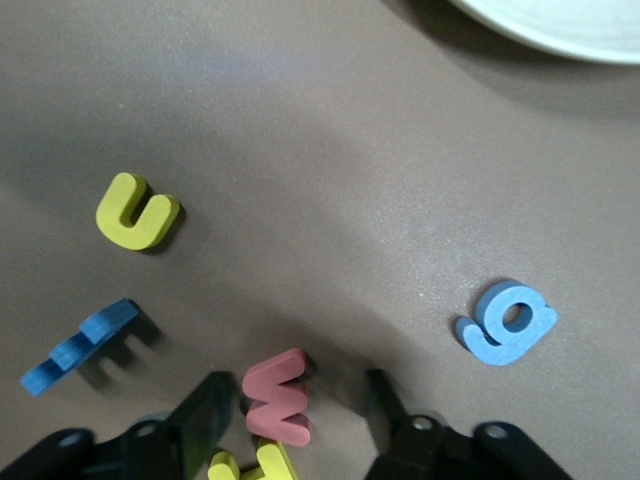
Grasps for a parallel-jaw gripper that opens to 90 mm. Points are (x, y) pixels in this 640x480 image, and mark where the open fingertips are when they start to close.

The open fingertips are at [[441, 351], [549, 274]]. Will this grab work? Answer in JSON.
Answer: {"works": true}

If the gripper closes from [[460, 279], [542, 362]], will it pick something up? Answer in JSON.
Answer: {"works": true}

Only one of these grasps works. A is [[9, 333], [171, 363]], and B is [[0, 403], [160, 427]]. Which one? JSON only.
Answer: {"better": "A", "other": "misses"}

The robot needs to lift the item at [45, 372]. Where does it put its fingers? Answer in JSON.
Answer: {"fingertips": [[64, 308], [124, 369]]}

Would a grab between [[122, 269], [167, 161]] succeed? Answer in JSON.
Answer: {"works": true}

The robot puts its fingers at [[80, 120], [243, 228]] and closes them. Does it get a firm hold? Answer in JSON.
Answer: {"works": false, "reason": "slips"}

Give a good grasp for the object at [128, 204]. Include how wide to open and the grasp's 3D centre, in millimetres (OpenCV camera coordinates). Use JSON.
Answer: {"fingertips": [[82, 182], [194, 246]], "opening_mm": 47, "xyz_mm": [-68, -10, 143]}

